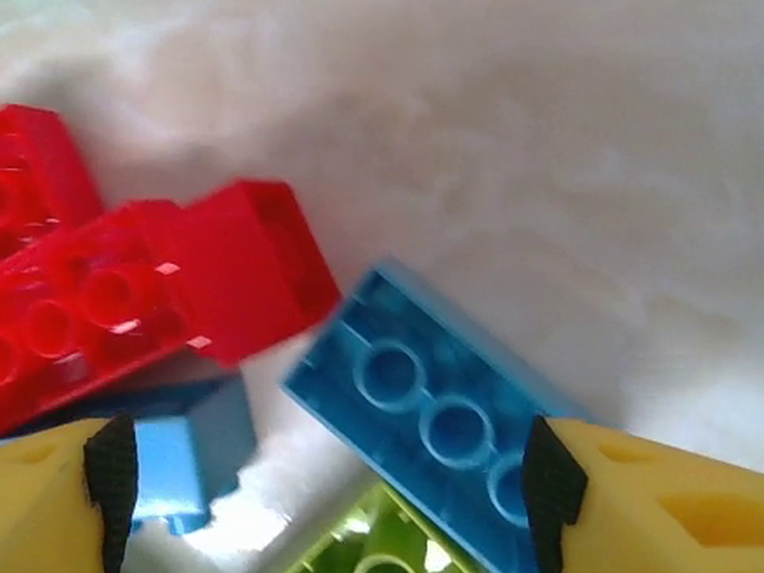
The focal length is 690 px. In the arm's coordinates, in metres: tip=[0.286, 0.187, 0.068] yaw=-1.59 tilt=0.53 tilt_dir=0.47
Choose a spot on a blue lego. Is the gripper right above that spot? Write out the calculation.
Blue lego: pixel (410, 379)
Spot straight below the gripper: (379, 379)
Gap right in the picture: about 0.006 m
Gap up in the picture: about 0.000 m
Picture right, in the arm's axes = (cos(yaw), sin(yaw)) = (cos(-1.59), sin(-1.59)) = (-0.019, -1.000)
Picture up, in the arm's axes = (-sin(yaw), cos(yaw)) = (1.000, -0.019)
Move = gap right * picture right + gap up * picture up = 0.006 * (-0.019, -1.000) + 0.000 * (1.000, -0.019) = (0.000, -0.006) m
New position = tip + move = (0.286, 0.187) + (0.000, -0.006) = (0.286, 0.181) m
Length of the move = sqrt(0.000^2 + (-0.006)^2) = 0.006 m
Lined up (within 0.02 m)? 0.006 < 0.02, so yes
